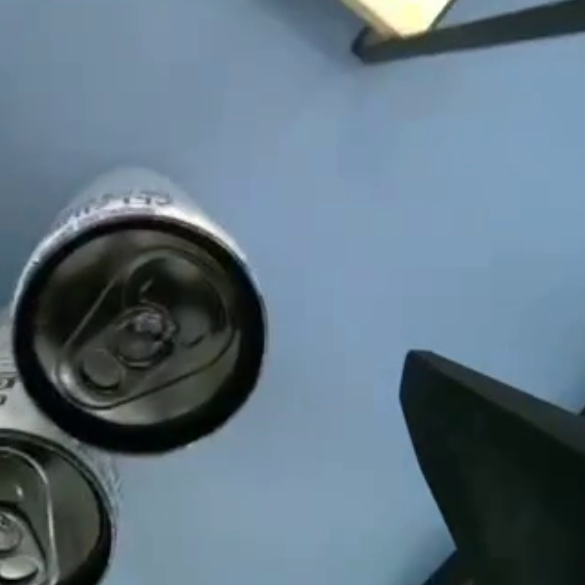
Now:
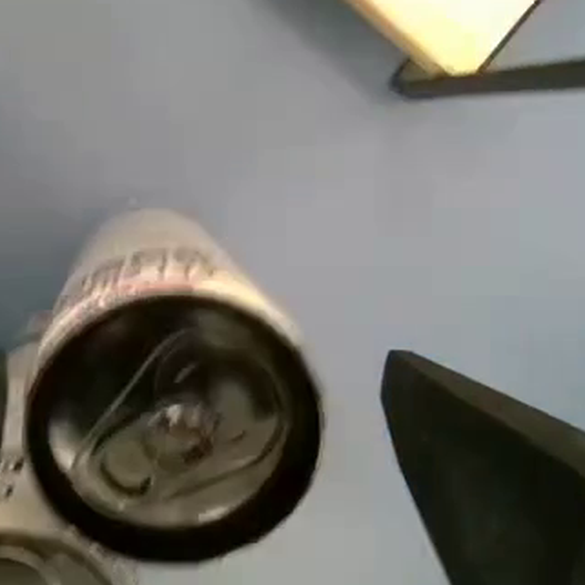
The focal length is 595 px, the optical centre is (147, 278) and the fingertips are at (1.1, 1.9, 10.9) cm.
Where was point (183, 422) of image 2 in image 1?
[147, 329]
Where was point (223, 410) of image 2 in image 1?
[181, 318]
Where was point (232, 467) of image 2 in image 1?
[191, 368]
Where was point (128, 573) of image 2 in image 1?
[107, 465]
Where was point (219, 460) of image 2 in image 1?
[180, 362]
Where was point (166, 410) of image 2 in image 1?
[133, 319]
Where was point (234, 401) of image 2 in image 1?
[190, 310]
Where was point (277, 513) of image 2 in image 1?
[231, 405]
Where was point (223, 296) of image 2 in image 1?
[178, 219]
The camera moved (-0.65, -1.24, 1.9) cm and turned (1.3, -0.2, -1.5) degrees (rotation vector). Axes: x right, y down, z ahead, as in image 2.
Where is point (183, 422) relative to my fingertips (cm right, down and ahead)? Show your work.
Match in image 1: (147, 329)
Lens distortion: small
Without the rotation = (147, 329) rotated by (-1.3, 0.2, 1.5) degrees = (148, 343)
Disparity in y = 343 - 422 = -79 px
Pixels from centre = 343 - 278 = 65 px
Depth = (focal length * move down - pixels from centre * move ahead) / disparity = (595 * (-1.24) - 65 * 1.9) / (-79) = (-737.8 - 123.5) / (-79) = -861.3 / (-79) = 10.9 cm
Right of the camera = (x - centre x) * depth / focal length = (183 - 147) * 10.9 / 595 = 0.7 cm
Down from the camera = (y - centre y) * depth / focal length = (422 - 278) * 10.9 / 595 = 2.6 cm
Offset = (right, down, depth) - fingertips = (0.7, 2.6, 10.9) - (1.1, 1.9, 10.9) = (-0.4, 0.7, 0.0) cm
Would the fingertips close on that exact spot? yes
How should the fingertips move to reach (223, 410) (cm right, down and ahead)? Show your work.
Match in image 1: (181, 318)
Lens distortion: small
Without the rotation = (181, 318) rotated by (-1.3, 0.2, 1.5) degrees = (182, 332)
Disparity in y = 332 - 410 = -78 px
Pixels from centre = 332 - 278 = 54 px
Depth = (focal length * move down - pixels from centre * move ahead) / disparity = (595 * (-1.24) - 54 * 1.9) / (-78) = (-737.8 - 102.6) / (-78) = -840.4 / (-78) = 10.8 cm
Right of the camera = (x - centre x) * depth / focal length = (223 - 147) * 10.8 / 595 = 1.4 cm
Down from the camera = (y - centre y) * depth / focal length = (410 - 278) * 10.8 / 595 = 2.4 cm
Offset = (right, down, depth) - fingertips = (1.4, 2.4, 10.8) - (1.1, 1.9, 10.9) = (0.3, 0.5, -0.1) cm
Would the fingertips close on that exact spot? yes
